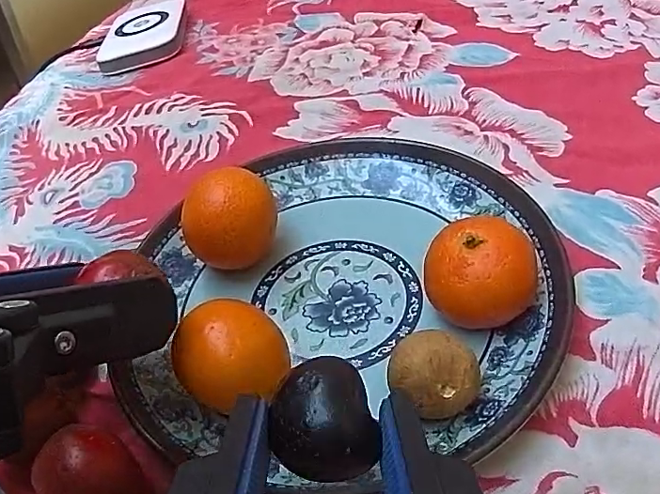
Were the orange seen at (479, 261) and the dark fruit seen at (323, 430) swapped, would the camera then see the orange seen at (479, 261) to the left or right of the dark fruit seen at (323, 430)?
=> Left
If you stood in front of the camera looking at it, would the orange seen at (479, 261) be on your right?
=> No
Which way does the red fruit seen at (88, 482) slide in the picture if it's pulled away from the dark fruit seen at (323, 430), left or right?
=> Left
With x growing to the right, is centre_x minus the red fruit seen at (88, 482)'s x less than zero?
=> No
